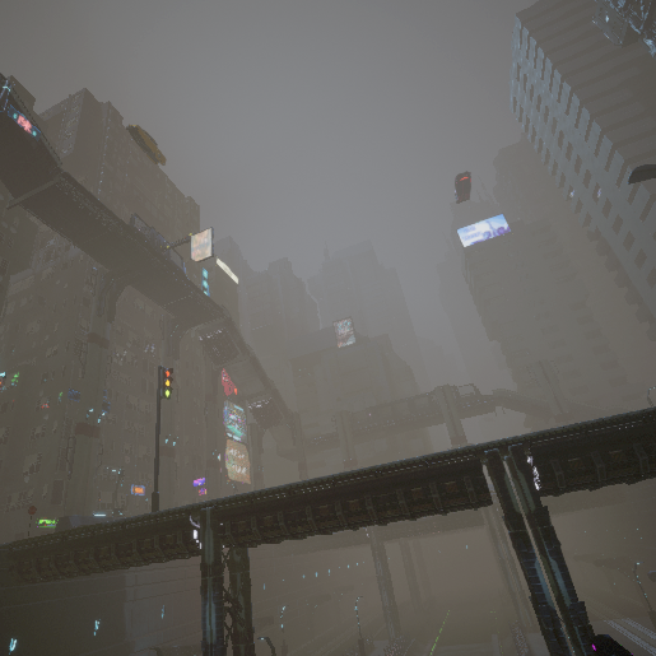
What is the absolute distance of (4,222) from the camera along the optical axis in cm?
4024

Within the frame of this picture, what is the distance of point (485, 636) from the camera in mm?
46468

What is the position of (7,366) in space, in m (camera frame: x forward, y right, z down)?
(43.86, -36.59, 4.44)

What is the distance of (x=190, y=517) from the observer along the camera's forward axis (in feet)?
61.1

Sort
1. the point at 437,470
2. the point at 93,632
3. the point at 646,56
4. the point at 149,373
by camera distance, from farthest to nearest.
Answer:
the point at 646,56, the point at 149,373, the point at 93,632, the point at 437,470

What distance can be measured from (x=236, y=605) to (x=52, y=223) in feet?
112

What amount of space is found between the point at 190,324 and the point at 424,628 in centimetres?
4870

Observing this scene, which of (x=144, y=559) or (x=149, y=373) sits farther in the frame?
(x=149, y=373)

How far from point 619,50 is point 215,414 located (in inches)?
2954

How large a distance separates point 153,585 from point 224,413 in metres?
39.1

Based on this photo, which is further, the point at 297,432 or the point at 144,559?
the point at 297,432

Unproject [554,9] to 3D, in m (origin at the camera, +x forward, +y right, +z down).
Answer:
(69.07, 35.24, -49.76)

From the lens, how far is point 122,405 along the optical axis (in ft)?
157

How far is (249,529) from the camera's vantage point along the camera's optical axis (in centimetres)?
1797

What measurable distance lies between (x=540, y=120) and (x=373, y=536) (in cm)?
7117

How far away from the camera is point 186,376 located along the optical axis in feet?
202

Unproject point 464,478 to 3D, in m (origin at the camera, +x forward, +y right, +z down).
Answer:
(15.98, 5.24, 5.91)

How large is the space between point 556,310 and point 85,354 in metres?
77.3

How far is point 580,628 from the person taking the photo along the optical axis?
44.1 ft

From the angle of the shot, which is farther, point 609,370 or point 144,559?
point 609,370

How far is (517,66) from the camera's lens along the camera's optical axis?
75832mm

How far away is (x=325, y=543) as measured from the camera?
4902 centimetres

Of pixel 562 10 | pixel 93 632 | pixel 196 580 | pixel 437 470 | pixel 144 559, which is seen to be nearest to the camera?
pixel 437 470
